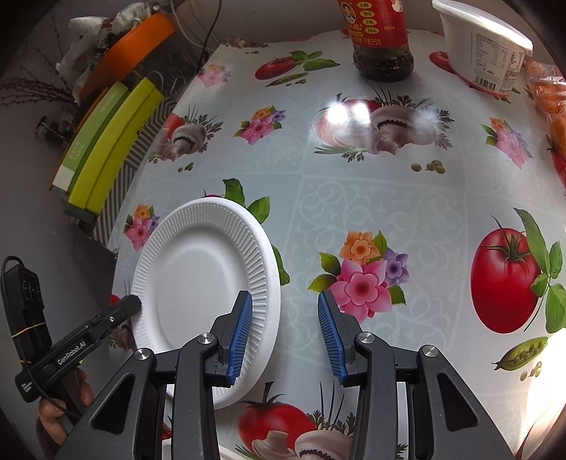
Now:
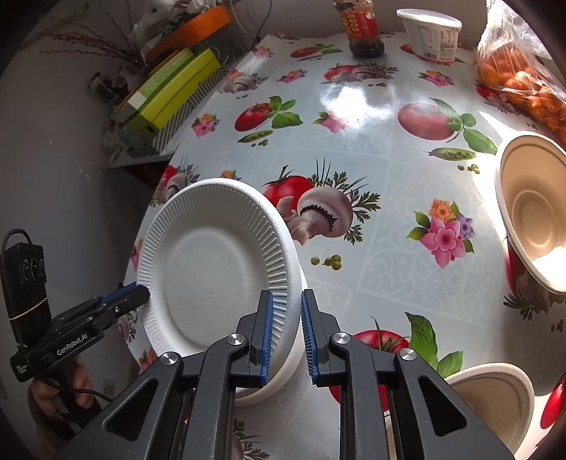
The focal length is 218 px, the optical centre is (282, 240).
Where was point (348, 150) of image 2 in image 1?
hidden
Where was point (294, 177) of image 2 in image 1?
[286, 408]
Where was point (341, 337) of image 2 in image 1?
on the gripper
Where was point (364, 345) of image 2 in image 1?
on the gripper
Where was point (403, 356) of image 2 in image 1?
on the gripper
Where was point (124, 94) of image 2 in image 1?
[72, 139]
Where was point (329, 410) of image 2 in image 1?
out of view
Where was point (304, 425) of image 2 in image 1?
out of view
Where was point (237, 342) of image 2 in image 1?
on the gripper
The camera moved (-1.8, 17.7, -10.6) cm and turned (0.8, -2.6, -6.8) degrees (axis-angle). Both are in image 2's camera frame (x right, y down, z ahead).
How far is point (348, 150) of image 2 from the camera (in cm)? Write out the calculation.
Match in image 1: hidden, so can't triangulate
Depth by eye ≈ 20.2 cm
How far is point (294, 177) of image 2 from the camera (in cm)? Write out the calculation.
Match in image 1: (286, 408)
Lens distortion: too large to triangulate
Depth by eye ≈ 21.7 cm
